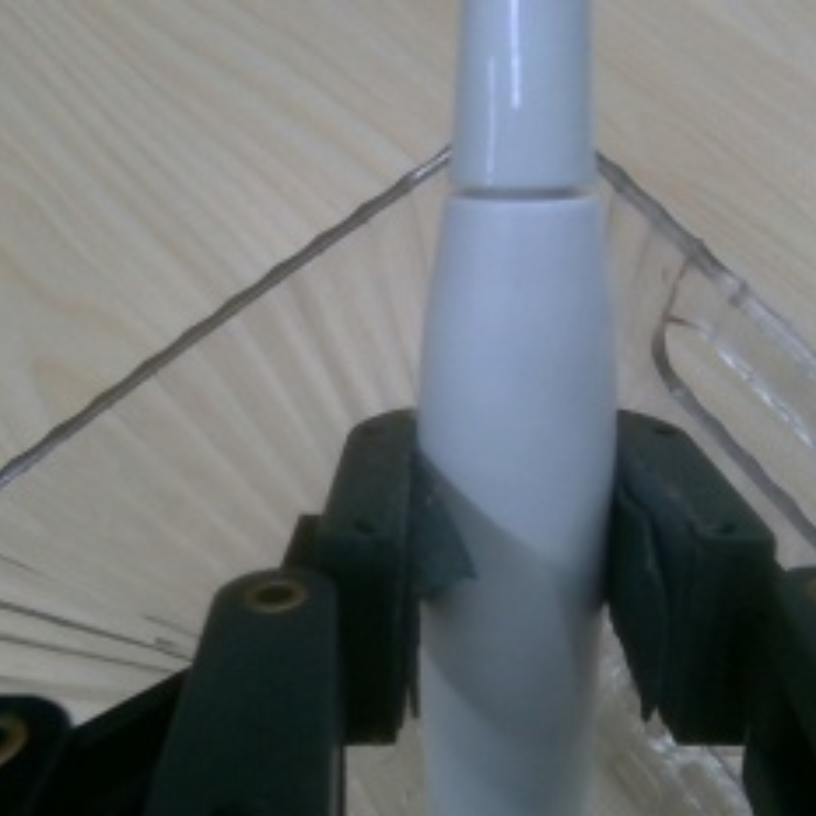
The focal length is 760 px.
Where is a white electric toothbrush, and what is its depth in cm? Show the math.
Location: (516, 358)
Edge pixels: (422, 420), (614, 420)
Span in the image = 614 - 422 = 192 px
Real span ≈ 2.2 cm
Depth = focal length * real span / span in the image = 760 * 2.2 / 192 = 8.7 cm
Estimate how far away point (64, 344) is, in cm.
21.9
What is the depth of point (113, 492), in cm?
19.9
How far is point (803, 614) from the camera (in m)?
0.07
